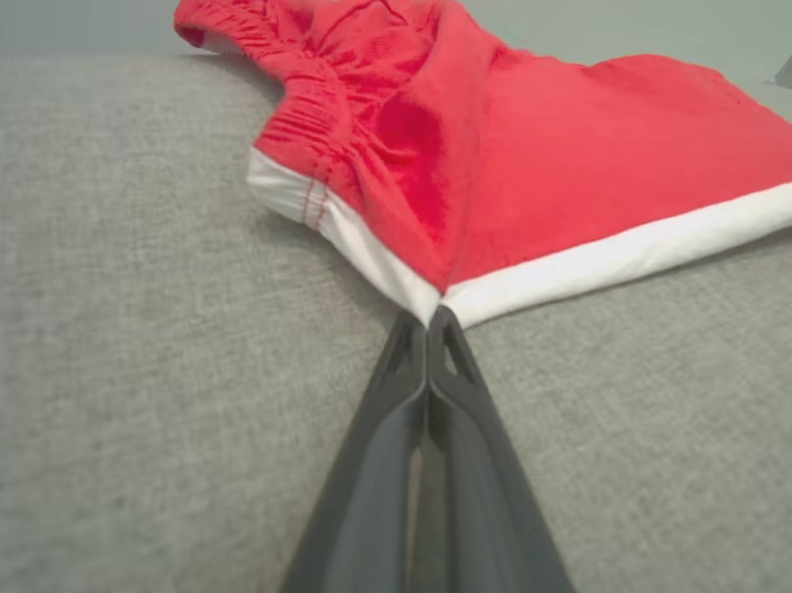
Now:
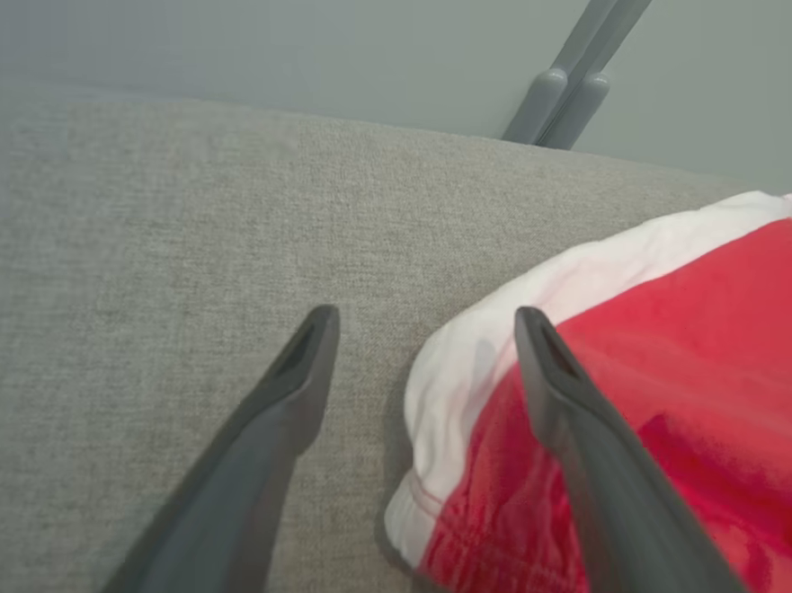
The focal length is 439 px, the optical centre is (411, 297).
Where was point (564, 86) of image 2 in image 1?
hidden
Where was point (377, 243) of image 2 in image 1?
[46, 89]
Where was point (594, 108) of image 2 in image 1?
hidden
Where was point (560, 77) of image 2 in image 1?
hidden
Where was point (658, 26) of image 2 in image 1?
out of view
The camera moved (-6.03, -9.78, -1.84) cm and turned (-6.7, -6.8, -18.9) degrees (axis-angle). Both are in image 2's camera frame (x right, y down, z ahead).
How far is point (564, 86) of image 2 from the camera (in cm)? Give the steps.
Match in image 1: hidden, so can't triangulate
Depth ≈ 49.8 cm
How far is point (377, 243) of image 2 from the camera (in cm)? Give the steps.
Match in image 1: (46, 89)
Lens distortion: too large to triangulate
Depth ≈ 15.8 cm
